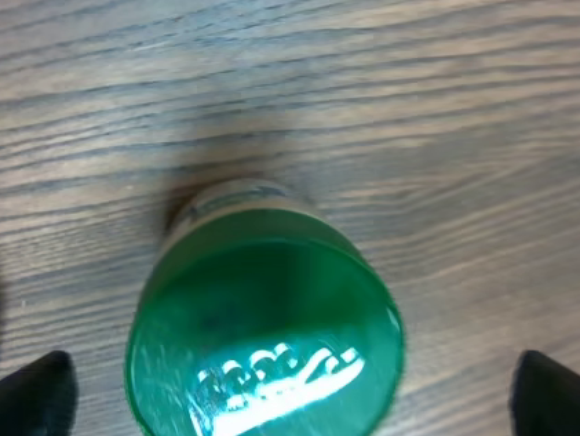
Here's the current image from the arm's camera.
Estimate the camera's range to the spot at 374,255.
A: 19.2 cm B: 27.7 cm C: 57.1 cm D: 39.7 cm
A
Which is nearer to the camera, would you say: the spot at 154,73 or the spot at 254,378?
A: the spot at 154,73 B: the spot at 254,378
B
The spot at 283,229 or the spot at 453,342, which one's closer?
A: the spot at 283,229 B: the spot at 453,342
A
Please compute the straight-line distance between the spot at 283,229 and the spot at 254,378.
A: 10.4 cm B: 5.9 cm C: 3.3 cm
C
